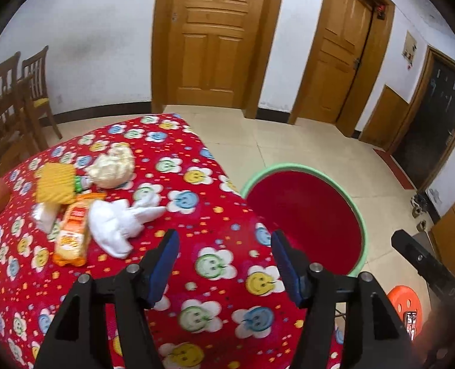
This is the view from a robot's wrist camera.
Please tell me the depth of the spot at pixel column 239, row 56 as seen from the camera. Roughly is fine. 138 cm.
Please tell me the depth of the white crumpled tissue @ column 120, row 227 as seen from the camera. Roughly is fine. 15 cm.
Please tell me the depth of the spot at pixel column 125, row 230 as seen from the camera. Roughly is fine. 15 cm.
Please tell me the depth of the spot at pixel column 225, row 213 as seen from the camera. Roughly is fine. 21 cm.
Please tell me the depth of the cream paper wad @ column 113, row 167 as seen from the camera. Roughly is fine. 19 cm.
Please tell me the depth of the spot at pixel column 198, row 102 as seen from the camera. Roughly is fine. 169 cm.
